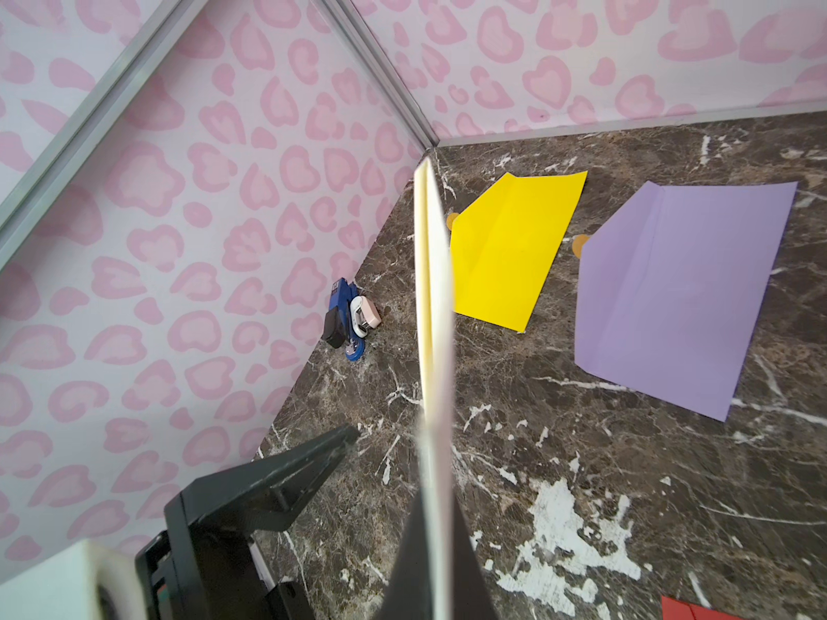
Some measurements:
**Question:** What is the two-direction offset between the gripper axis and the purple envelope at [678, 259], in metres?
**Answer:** right by 0.247, down by 0.025

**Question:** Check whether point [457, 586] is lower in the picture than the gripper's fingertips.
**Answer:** yes

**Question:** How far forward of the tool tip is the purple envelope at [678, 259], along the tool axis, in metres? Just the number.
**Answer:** 0.275

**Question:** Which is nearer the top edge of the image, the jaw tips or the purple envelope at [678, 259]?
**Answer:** the purple envelope at [678, 259]

